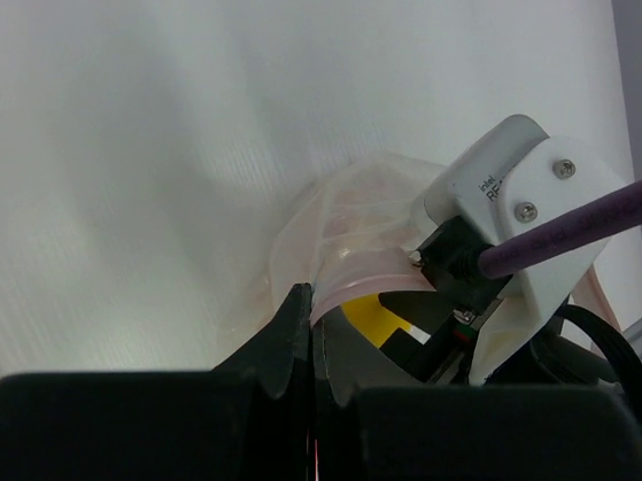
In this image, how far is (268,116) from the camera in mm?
304

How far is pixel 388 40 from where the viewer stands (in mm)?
341

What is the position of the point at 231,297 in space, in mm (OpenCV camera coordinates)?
(-61, 39, 306)

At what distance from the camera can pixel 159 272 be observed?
282 mm

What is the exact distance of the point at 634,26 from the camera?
477 millimetres

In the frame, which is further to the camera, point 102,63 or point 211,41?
point 211,41

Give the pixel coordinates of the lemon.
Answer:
(379, 317)

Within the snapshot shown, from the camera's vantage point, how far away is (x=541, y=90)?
16.62 inches

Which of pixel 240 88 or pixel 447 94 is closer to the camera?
pixel 240 88

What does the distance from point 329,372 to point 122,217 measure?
0.751 feet

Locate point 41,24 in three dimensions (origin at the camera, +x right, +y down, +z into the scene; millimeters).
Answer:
(-154, -119, 240)

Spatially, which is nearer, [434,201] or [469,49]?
[434,201]

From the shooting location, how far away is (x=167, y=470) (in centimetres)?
3.0

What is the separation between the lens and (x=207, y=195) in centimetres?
29.1

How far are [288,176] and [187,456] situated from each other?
292 millimetres

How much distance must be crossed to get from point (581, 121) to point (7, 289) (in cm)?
50.7

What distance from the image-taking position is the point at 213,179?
291mm

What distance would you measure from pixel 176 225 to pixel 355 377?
23.2cm
